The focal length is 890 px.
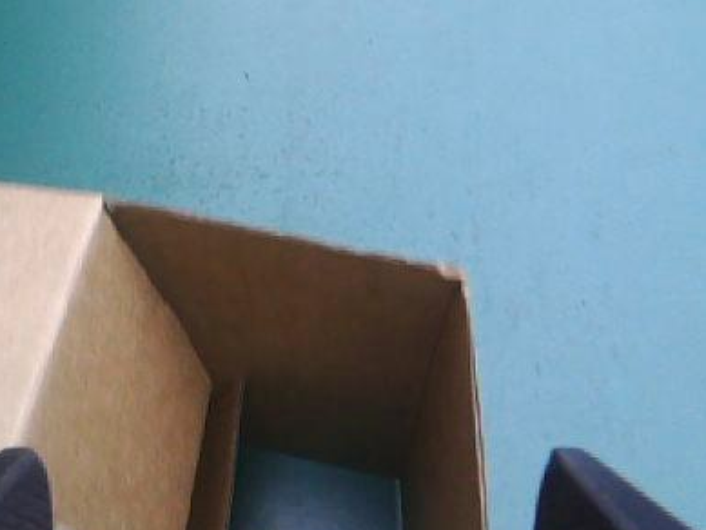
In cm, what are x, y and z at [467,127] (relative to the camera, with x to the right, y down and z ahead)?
(6.2, -7.5, 49.6)

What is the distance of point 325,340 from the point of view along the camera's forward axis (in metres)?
0.304

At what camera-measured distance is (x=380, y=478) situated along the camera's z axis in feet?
1.317

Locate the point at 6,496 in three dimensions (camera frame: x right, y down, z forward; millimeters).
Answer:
(-40, 27, 100)

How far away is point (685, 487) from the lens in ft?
1.340

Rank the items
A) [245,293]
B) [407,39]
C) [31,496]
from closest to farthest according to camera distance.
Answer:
[31,496], [245,293], [407,39]

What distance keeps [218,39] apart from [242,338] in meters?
0.257

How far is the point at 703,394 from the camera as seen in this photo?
0.430 m

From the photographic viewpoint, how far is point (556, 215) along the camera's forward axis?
0.473 metres

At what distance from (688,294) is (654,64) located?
0.145 m

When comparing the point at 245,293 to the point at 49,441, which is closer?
the point at 49,441

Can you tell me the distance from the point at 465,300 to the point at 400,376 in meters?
0.072

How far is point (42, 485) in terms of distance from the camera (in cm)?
11.4

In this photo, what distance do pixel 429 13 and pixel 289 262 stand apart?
312mm

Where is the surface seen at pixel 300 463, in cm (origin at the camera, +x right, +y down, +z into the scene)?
(-2.4, 9.0, 40.2)

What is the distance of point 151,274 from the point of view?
0.942 feet

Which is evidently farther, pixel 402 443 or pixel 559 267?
pixel 559 267

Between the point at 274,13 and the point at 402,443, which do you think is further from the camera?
the point at 274,13

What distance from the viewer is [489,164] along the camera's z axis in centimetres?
48.6

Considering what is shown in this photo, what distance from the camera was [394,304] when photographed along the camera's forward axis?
0.275m

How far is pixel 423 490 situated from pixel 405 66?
0.877ft

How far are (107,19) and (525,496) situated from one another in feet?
1.146

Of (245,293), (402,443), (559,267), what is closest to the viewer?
(245,293)
